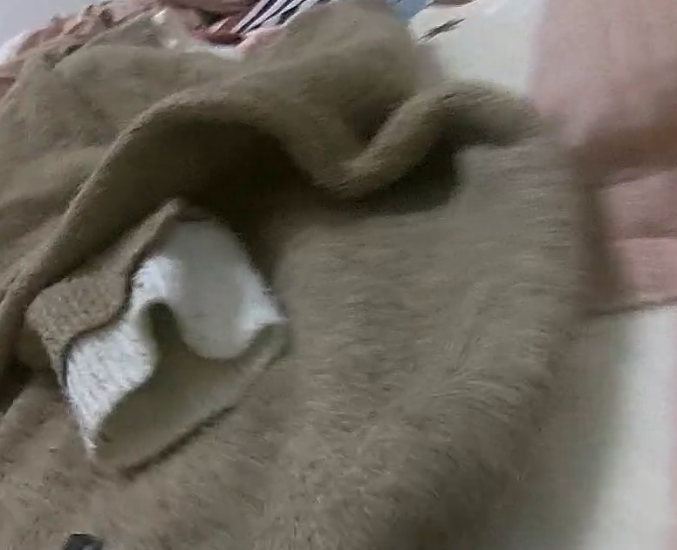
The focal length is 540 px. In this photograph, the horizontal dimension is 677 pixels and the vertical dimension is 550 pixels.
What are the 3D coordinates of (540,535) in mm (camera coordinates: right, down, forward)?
(45, 51, 99)

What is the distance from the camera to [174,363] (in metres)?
0.149

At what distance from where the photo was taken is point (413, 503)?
0.087 m

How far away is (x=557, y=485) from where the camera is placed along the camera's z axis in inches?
4.13

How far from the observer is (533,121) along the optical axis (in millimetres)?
157

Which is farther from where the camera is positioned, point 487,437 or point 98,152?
point 98,152

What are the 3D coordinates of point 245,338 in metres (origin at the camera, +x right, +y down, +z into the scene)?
(-0.027, 0.018, 0.152)

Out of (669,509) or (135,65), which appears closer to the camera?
(669,509)

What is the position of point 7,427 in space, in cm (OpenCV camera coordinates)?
(-13.9, 5.9, 18.9)

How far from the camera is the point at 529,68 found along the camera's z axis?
25.4 centimetres

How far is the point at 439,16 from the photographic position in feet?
1.308

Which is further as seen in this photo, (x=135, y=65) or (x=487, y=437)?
(x=135, y=65)

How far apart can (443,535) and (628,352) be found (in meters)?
0.064

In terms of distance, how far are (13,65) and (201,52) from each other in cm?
77.1

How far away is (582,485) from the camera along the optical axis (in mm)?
102

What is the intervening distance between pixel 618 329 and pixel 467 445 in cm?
5.7

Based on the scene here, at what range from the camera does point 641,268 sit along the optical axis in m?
0.126

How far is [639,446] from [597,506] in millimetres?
16

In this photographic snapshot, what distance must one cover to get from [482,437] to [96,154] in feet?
1.108

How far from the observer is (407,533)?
8.4cm

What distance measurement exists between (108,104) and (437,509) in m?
0.370
